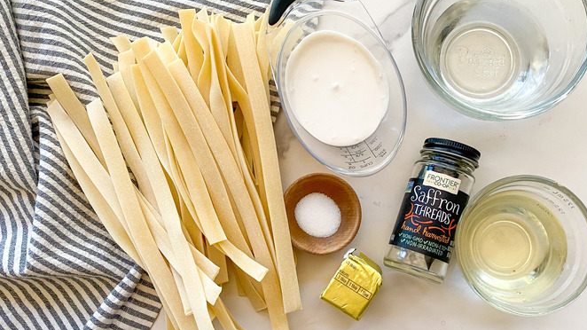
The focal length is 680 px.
Query: How far from the camera would you say the glass measuring cup near x=352, y=22 is?
Result: 20.1 inches
Query: Give an estimate of the distance between the spice jar near x=432, y=208 and the gold foil wrapped butter near x=354, y=285.
Result: 3.1 inches
Query: The spot at x=389, y=132: more than 34 inches from the lens or not?
Result: no
Query: Tell me if the spice jar near x=432, y=208 is nearer to the camera than 30 inches.
Result: yes
Query: What's the distance from my viewpoint to the small wooden bowl near x=338, y=198?
Result: 20.5 inches
